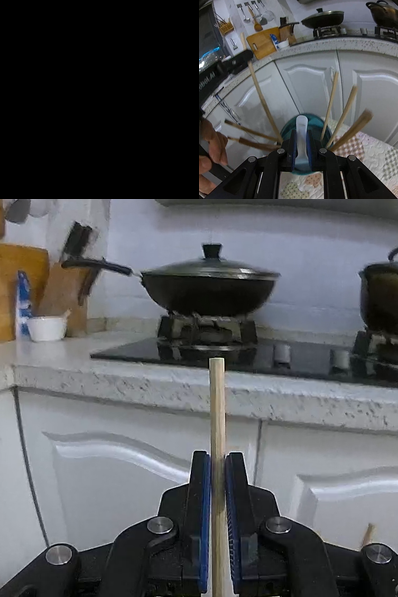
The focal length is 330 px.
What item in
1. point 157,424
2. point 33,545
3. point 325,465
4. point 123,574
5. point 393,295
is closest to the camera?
point 123,574

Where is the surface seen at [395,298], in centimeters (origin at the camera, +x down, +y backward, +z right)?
(-19.3, -53.4, 38.4)

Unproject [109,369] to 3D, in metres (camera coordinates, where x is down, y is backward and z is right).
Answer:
(-0.042, -0.479, -0.136)

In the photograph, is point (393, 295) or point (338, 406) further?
point (393, 295)

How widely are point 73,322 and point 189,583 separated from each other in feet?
2.937

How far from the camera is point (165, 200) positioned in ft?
2.786

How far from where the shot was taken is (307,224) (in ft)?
2.727

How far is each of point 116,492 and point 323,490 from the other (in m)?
0.346

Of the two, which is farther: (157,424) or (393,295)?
(393,295)

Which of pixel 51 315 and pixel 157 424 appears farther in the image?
pixel 51 315

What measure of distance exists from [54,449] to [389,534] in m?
0.606

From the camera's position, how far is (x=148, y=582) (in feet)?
0.222

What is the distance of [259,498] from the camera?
97mm

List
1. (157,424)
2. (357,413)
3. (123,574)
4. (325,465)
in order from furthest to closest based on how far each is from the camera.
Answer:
(157,424) → (325,465) → (357,413) → (123,574)

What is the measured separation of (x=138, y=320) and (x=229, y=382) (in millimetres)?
690

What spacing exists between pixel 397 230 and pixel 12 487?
1.202 meters

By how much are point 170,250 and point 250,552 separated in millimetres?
1023

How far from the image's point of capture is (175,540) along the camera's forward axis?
80mm

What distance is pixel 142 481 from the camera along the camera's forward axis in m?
0.521

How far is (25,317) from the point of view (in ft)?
2.553

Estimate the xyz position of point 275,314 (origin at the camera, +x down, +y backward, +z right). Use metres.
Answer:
(-0.250, -0.933, 0.228)

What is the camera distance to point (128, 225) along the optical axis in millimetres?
964

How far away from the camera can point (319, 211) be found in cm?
80.9
